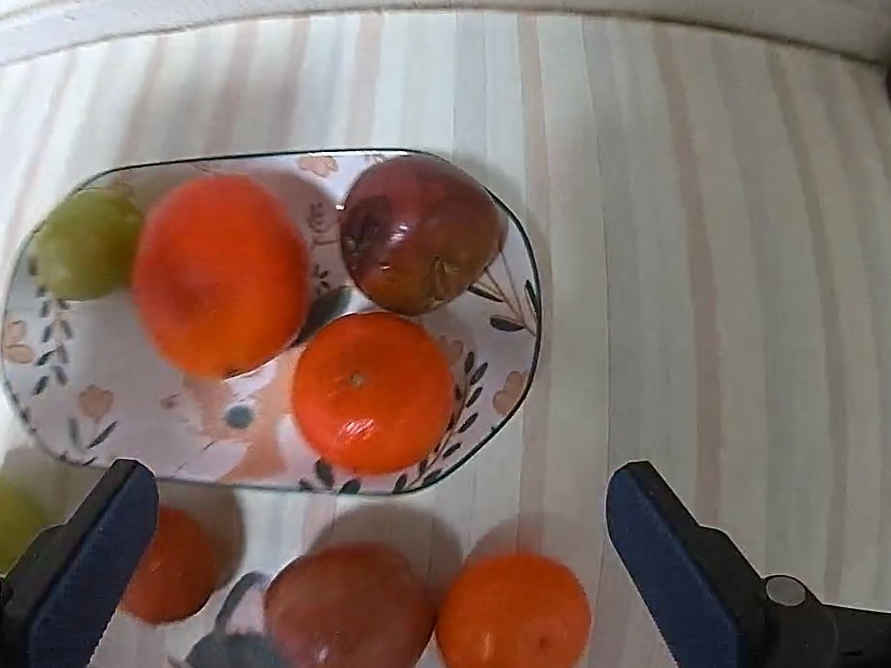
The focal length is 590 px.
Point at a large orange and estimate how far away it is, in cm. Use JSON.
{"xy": [222, 276], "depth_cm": 21.5}
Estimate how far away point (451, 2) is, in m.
0.33
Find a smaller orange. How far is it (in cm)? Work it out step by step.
Pixel: (375, 392)
Edge pixels: (341, 472), (403, 317)
Apparent span = √((403 - 341)² + (472 - 317)²) = 167 px
Real span ≈ 6.3 cm
Distance from the camera = focal length · real span / apparent span = 590 · 6.3 / 167 = 22.3 cm
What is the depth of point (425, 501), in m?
0.25
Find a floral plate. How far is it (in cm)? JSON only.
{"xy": [508, 343], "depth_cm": 24.7}
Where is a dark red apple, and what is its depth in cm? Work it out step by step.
Pixel: (417, 238)
Edge pixels: (363, 294), (464, 172)
Apparent span = √((464 - 363)² + (294 - 172)²) = 158 px
Real span ≈ 6.1 cm
Distance from the camera = focal length · real span / apparent span = 590 · 6.1 / 158 = 22.8 cm
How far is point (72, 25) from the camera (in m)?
0.34
